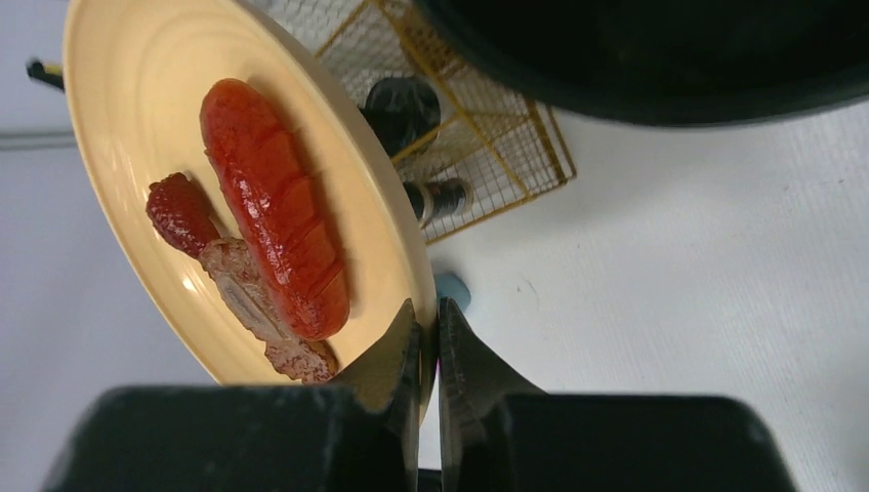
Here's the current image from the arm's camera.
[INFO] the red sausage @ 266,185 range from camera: 137 mm
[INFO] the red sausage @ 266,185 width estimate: 27 mm
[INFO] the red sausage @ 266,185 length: 92 mm
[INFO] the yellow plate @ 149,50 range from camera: 162 mm
